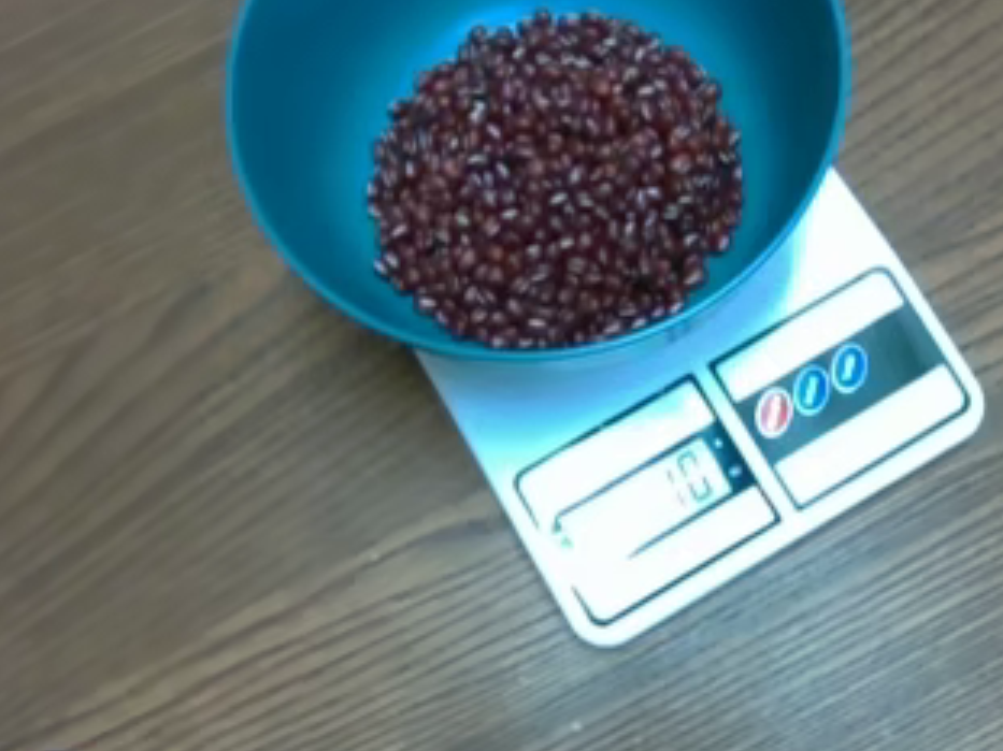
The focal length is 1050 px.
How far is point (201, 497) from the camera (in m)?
0.362
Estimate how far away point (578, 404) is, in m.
0.340
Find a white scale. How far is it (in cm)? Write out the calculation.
Location: (672, 449)
Edge pixels: (507, 509), (910, 284)
Apparent size = √((910 - 507)² + (509 - 284)²) = 462 px
Actual size ≈ 15.0 cm
Depth = focal length · actual size / apparent size = 1050 · 15.0 / 462 = 34.1 cm
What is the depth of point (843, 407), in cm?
33.8
